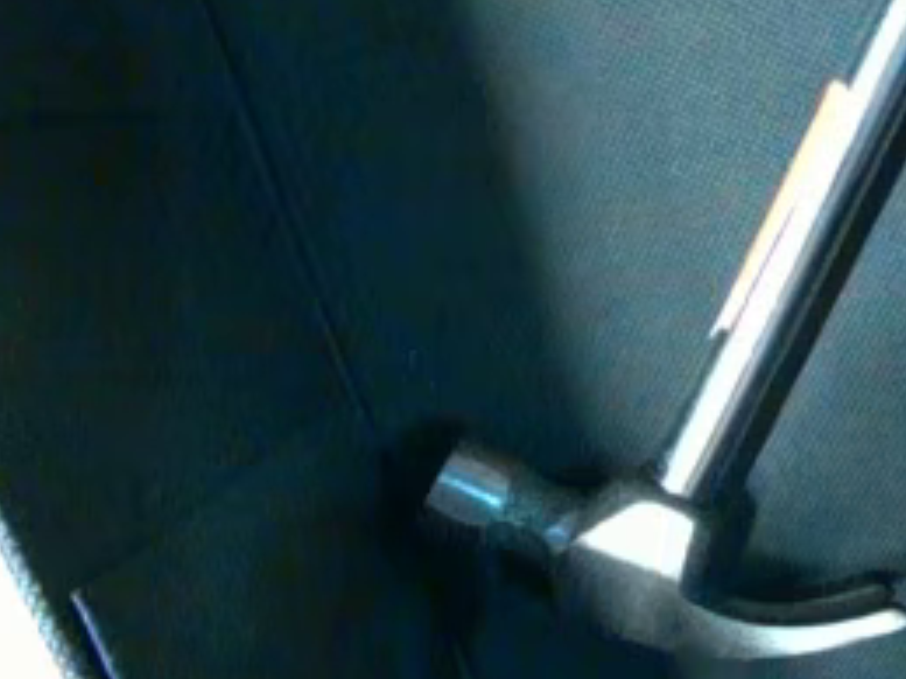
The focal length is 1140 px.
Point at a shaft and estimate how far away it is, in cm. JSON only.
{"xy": [865, 127], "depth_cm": 14.8}
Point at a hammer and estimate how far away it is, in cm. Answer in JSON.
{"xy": [634, 544], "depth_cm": 16.2}
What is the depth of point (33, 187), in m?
0.10
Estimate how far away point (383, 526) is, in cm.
16.3
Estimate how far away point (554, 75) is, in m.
0.15
